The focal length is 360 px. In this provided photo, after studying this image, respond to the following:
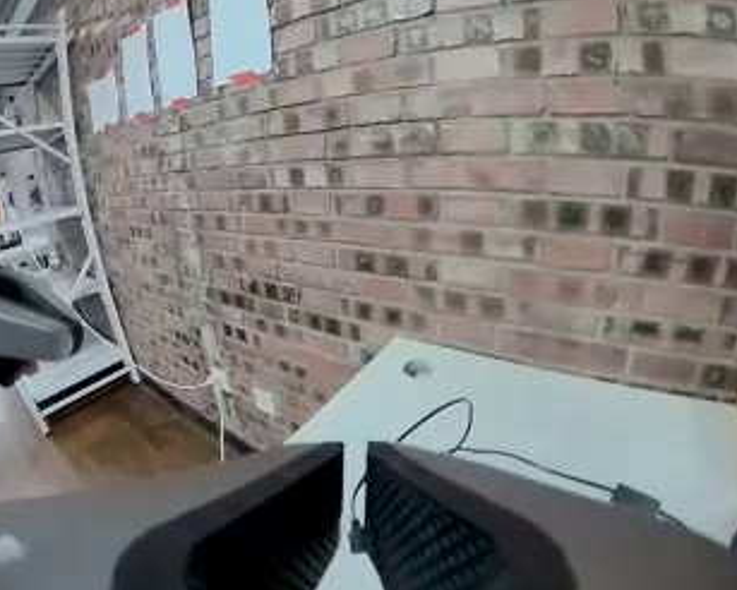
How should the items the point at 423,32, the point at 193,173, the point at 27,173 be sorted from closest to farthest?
the point at 423,32
the point at 193,173
the point at 27,173

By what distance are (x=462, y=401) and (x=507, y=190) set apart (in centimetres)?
36.0

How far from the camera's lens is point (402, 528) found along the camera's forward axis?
0.303ft

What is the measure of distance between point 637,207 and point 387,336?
1.801 feet

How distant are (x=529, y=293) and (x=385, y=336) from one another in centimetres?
33.4

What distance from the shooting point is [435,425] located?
1.773 ft

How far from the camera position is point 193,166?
96.7 centimetres

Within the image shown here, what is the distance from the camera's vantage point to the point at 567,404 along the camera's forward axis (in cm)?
55.2

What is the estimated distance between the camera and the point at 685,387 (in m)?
0.512

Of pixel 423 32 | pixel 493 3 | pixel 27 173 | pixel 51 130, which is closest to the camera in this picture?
pixel 493 3

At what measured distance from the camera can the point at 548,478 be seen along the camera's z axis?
16.75 inches

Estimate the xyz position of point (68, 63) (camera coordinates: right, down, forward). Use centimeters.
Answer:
(-148.5, -112.1, 124.7)

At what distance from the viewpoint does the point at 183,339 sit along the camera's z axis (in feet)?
4.551

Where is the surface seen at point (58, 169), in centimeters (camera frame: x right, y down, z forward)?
(-188.7, -73.8, 169.7)

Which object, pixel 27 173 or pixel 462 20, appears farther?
pixel 27 173

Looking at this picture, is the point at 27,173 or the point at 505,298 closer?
the point at 505,298

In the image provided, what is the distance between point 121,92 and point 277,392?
4.052ft

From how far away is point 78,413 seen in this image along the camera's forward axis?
1601 millimetres

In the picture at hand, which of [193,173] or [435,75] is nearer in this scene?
[435,75]

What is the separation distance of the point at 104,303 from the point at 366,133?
70.65 inches

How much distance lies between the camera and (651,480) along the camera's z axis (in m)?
0.386

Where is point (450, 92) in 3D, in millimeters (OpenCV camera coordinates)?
(140, -341, 548)

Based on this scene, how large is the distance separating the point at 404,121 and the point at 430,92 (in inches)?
2.79
